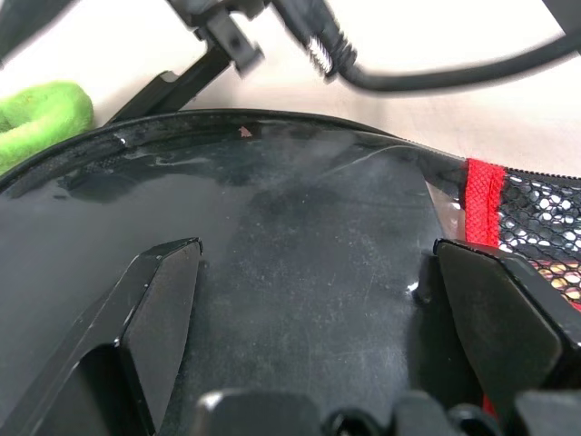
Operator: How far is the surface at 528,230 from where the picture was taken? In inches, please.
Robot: About 4.3 in.
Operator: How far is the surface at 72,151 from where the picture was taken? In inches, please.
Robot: About 5.4 in.
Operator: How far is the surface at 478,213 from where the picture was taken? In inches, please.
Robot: About 4.5 in.
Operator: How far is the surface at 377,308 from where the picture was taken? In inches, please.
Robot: About 3.7 in.
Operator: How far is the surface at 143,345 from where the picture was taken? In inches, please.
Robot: About 2.5 in.
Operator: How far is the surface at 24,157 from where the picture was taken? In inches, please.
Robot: About 5.7 in.
